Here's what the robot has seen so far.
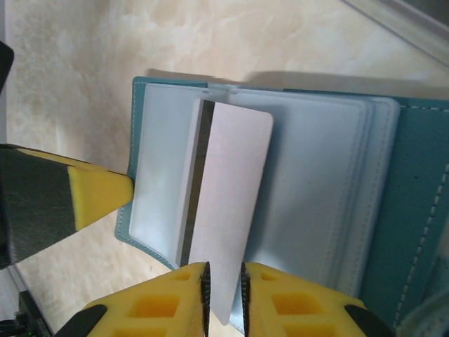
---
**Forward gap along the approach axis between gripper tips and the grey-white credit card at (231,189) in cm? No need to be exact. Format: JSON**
{"answer_cm": 3}

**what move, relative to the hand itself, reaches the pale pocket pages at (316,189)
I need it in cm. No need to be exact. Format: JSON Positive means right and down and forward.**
{"right_cm": 3, "down_cm": -3, "forward_cm": 1}

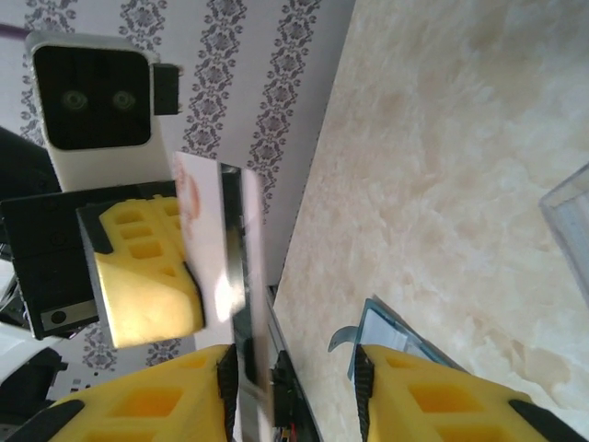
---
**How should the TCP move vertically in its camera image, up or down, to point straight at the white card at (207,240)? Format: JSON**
{"answer": "up"}

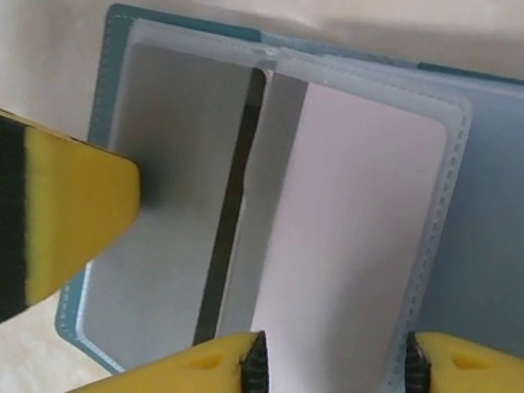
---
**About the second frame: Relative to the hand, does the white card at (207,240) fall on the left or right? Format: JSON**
{"answer": "left"}

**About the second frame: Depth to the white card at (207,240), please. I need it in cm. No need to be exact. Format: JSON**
{"answer_cm": 10}

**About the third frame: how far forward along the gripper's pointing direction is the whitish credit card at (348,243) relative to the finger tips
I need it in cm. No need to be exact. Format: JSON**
{"answer_cm": 2}

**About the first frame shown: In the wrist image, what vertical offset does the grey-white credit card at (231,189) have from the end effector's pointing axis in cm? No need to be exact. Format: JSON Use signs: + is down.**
{"down_cm": -2}

